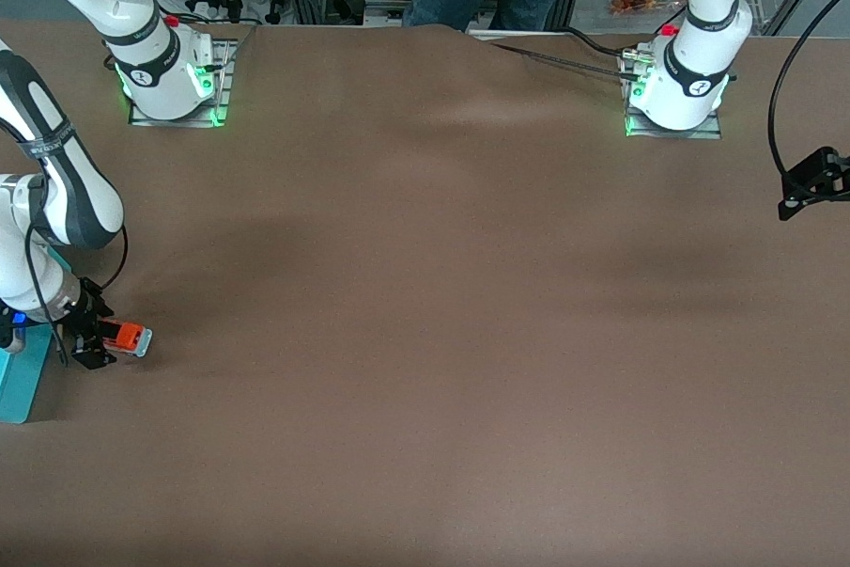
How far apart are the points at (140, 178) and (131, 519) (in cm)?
65.4
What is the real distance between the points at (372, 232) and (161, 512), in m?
0.615
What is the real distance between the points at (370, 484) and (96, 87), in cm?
99.8
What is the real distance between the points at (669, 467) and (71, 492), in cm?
99.9
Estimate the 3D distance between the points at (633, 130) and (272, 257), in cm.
76.5
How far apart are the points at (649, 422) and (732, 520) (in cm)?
19.9
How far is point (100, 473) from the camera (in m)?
1.028
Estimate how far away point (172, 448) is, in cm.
104.3
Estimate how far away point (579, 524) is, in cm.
100.3
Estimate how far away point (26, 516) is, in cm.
101.0
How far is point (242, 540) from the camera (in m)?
0.997
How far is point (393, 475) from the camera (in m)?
1.026
